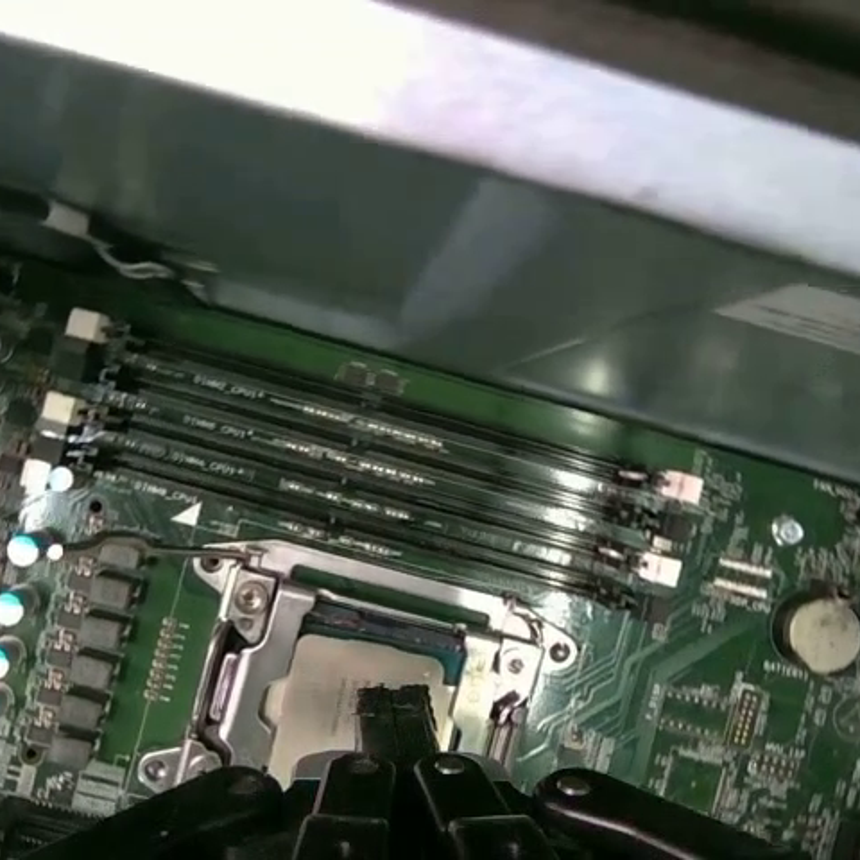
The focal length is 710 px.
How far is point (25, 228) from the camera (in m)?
0.148
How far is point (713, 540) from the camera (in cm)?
18.9
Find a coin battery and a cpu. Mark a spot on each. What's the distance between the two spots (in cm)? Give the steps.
Coin battery: pixel (819, 626), depth ~ 18.4 cm
Cpu: pixel (316, 697), depth ~ 17.6 cm
Difference in the image plane ~ 13.2 cm
Depth difference = 18.4 - 17.6 = 0.8 cm
Straight-line distance = sqrt(difference in the image plane**2 + depth difference**2) = sqrt(13.2**2 + 0.8**2) = 13.2 cm
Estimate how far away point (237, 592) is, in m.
0.176
